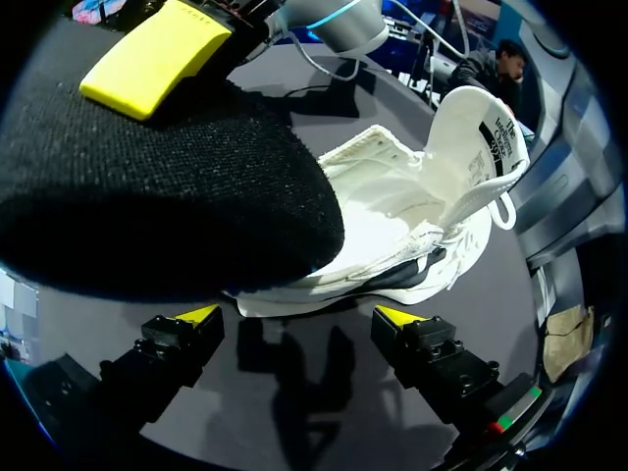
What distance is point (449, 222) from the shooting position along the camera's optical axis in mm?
93

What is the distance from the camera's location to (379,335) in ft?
0.32

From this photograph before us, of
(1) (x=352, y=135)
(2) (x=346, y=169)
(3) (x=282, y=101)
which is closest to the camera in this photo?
(2) (x=346, y=169)

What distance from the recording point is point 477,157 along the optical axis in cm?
8.3

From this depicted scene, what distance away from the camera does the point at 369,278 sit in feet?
0.33

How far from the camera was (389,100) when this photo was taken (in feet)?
1.14

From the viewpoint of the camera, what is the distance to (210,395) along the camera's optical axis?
0.13 metres

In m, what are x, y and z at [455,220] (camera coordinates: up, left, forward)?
(0.008, -0.079, 0.090)

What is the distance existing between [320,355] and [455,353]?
12.9 centimetres

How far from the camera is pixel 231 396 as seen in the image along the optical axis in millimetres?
135

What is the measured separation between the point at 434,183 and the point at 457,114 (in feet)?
0.21

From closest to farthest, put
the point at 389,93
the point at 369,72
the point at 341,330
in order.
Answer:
the point at 341,330 < the point at 389,93 < the point at 369,72

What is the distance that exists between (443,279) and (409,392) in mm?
115

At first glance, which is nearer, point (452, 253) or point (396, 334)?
point (396, 334)

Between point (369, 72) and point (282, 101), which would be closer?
point (282, 101)

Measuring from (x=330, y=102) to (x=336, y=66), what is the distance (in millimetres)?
252

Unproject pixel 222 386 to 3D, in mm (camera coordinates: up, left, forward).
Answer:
(-136, 77, 139)

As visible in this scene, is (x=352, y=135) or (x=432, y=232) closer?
(x=432, y=232)

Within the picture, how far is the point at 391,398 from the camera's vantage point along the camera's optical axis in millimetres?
137

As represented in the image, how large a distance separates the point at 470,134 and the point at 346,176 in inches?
3.51

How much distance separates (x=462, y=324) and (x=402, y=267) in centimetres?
14.4

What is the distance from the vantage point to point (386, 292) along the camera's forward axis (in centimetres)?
17.7

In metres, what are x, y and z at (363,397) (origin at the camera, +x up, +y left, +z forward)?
(-0.146, -0.050, 0.139)
